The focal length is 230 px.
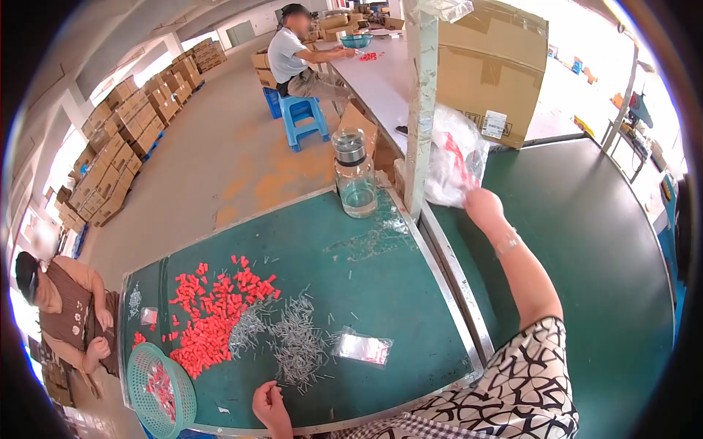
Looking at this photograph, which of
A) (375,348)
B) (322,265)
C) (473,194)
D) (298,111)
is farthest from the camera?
(298,111)

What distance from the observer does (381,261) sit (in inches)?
19.52

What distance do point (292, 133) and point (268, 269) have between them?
5.308 feet

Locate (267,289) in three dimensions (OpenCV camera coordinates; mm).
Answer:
(-192, 140, 484)

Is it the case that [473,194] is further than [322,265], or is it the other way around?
[322,265]

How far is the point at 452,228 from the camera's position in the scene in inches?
19.83

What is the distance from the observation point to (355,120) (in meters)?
1.054

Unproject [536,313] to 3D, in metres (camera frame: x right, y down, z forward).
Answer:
(0.308, 0.139, 0.258)

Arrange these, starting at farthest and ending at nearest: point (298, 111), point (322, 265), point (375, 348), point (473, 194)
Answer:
point (298, 111) → point (322, 265) → point (473, 194) → point (375, 348)

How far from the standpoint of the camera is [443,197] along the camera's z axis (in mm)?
486

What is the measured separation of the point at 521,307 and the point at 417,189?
326 millimetres

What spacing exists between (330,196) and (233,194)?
1.617m

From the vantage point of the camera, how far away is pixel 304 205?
61.8 centimetres

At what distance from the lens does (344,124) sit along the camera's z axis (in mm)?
1165

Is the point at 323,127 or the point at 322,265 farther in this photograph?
the point at 323,127

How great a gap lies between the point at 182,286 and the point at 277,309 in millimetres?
344

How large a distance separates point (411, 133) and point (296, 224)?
371mm

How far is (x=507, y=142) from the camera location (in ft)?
2.046

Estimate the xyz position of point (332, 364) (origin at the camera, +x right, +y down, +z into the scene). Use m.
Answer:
(-0.036, 0.265, 0.385)

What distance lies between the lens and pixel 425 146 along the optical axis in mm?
369

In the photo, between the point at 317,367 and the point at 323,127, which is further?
the point at 323,127

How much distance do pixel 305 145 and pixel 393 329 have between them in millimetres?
1873

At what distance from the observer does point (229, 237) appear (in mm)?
605
